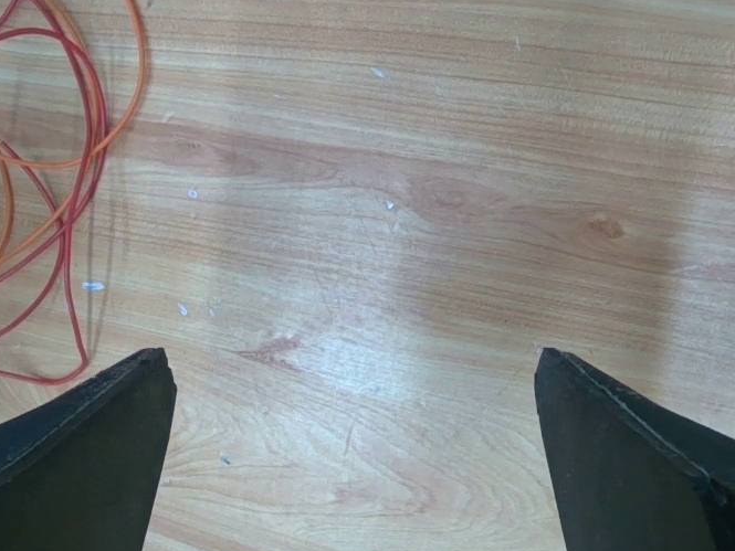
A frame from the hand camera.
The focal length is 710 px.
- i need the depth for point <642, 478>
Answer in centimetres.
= 9.3
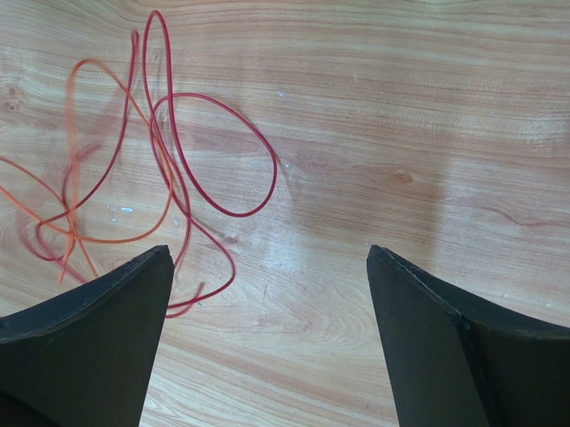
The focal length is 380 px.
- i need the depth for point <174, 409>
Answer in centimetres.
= 26.6
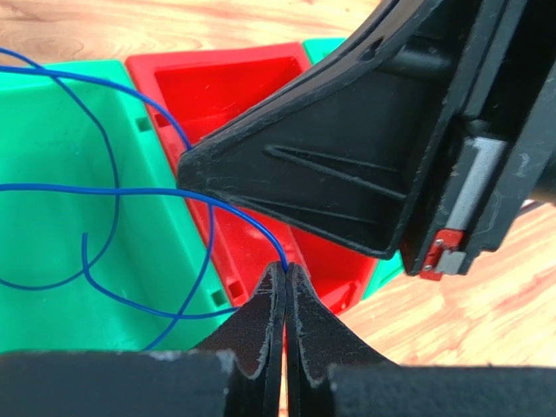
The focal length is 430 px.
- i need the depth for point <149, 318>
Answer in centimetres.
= 25.6
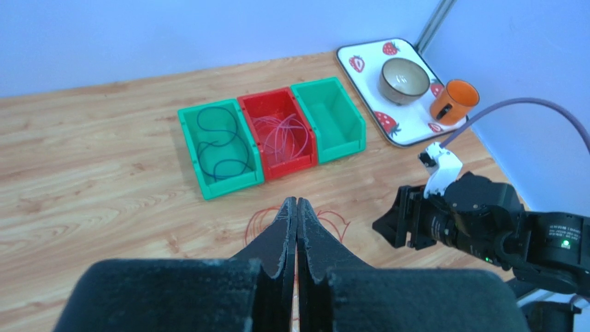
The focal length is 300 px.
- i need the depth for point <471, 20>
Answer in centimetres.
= 79.6
